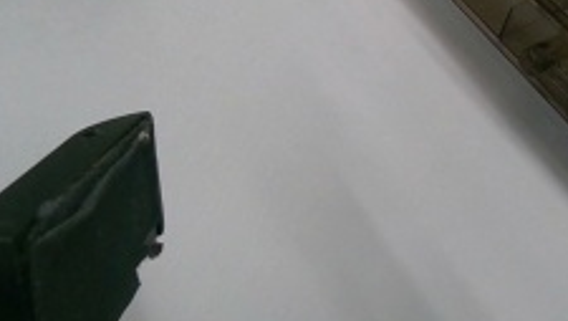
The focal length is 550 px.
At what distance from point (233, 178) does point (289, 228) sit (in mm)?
28

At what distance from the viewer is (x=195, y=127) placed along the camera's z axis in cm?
21.0

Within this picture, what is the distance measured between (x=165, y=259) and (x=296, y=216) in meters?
0.044

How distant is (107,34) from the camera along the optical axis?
9.29 inches

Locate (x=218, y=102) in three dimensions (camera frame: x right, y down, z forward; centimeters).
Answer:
(-2.5, -2.3, 21.5)

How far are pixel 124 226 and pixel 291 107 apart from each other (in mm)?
132

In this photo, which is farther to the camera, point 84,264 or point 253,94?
point 253,94

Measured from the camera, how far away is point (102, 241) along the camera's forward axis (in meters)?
0.079

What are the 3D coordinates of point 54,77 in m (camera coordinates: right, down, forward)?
(-0.090, -0.033, 0.226)

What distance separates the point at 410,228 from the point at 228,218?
6.1cm

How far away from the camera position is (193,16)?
23.7cm

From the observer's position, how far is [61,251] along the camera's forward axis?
0.070m

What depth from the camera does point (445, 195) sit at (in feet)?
0.622

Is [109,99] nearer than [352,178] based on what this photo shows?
No

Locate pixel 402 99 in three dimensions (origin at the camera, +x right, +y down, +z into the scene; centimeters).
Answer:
(4.7, -2.4, 21.0)

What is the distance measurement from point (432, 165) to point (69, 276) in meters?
0.148

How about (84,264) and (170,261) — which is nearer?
(84,264)

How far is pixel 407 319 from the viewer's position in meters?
0.171

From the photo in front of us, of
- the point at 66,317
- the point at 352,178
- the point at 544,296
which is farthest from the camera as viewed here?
the point at 352,178

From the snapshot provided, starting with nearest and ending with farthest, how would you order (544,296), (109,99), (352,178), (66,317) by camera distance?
(66,317), (544,296), (352,178), (109,99)

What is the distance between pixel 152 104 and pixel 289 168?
0.060m

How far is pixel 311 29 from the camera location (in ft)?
0.754

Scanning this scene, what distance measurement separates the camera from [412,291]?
0.175m
